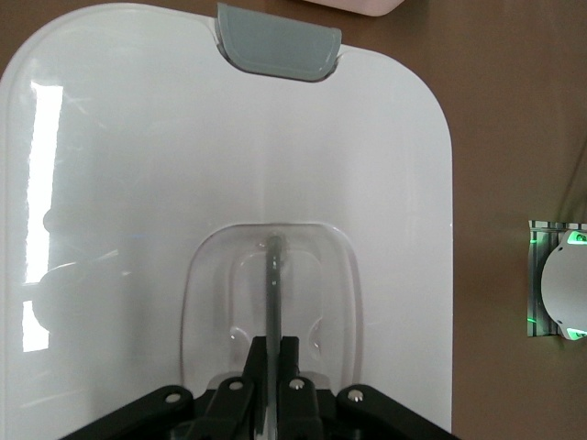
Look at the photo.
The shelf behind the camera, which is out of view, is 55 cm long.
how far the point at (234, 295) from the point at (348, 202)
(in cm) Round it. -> 8
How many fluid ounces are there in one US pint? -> 16 US fluid ounces
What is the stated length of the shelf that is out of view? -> 55 cm
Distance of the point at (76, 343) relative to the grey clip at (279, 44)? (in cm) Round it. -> 17
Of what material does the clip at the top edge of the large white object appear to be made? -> Plastic
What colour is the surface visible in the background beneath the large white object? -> The background surface is brown.
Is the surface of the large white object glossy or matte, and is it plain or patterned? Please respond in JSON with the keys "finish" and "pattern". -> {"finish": "glossy", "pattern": "plain"}
